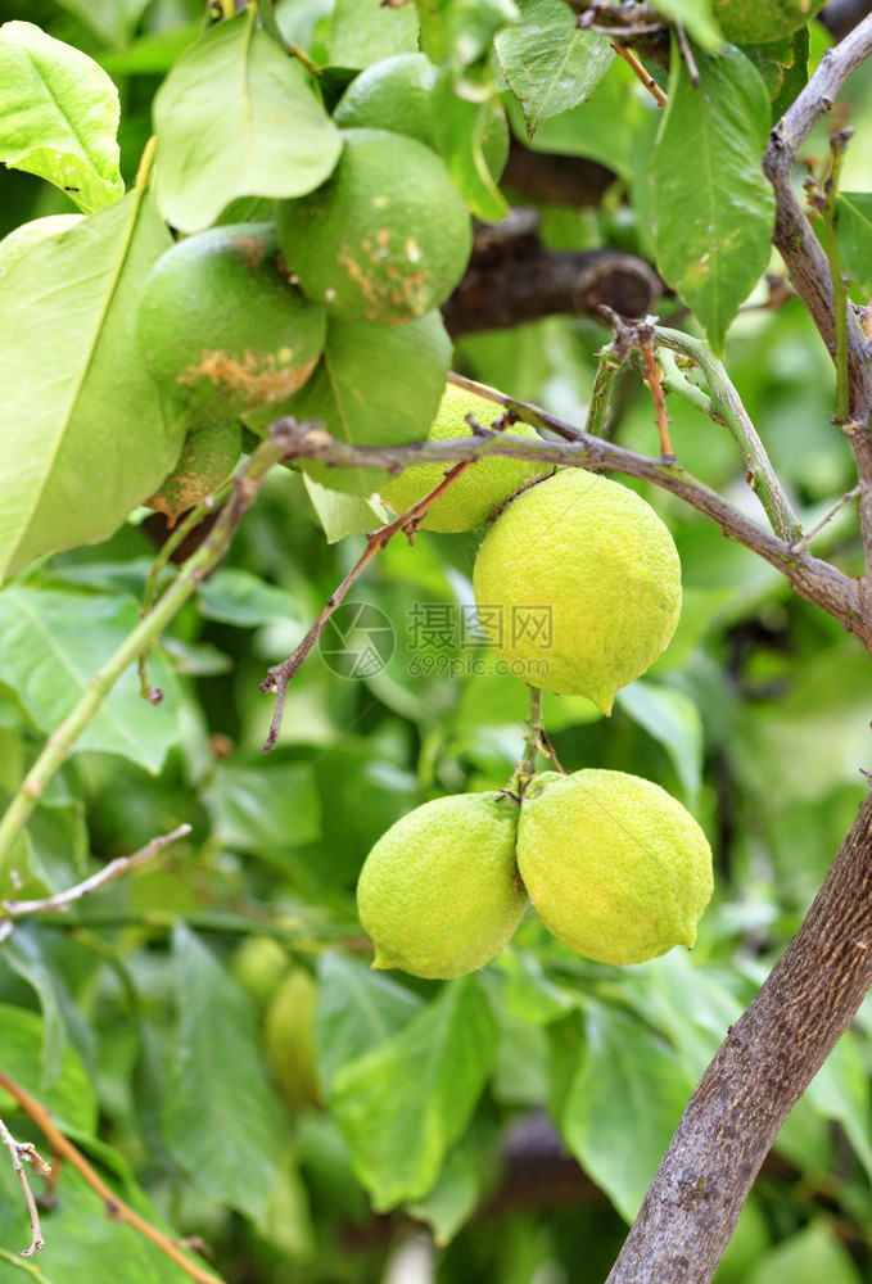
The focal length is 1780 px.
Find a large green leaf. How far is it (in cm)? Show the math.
Position in the image: (714, 188)
Edges: (714, 57), (714, 349)
Size in pixels = 349 − 57 = 292 px
Actual size ≈ 9.2 cm
Distance = focal length × actual size ÷ size in pixels = 1780 × 9.2 ÷ 292 = 56.1 cm
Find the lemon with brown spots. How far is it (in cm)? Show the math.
Position in the image: (379, 233)
Edges: (335, 312), (423, 145)
Size in pixels = √((423 − 335)² + (312 − 145)²) = 189 px
Actual size ≈ 5.6 cm
Distance = focal length × actual size ÷ size in pixels = 1780 × 5.6 ÷ 189 = 52.7 cm
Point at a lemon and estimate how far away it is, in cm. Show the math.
Position in the image: (578, 584)
Edges: (568, 469), (593, 702)
Size in pixels = √((593 − 568)² + (702 − 469)²) = 234 px
Actual size ≈ 8.3 cm
Distance = focal length × actual size ÷ size in pixels = 1780 × 8.3 ÷ 234 = 63.1 cm
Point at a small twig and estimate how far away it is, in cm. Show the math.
Position in the image: (338, 596)
Edges: (263, 750), (495, 416)
Size in pixels = √((495 − 263)² + (750 − 416)²) = 407 px
Actual size ≈ 13.6 cm
Distance = focal length × actual size ÷ size in pixels = 1780 × 13.6 ÷ 407 = 59.5 cm
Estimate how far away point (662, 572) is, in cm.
62.8
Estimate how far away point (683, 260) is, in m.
0.568
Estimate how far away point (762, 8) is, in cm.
55.6
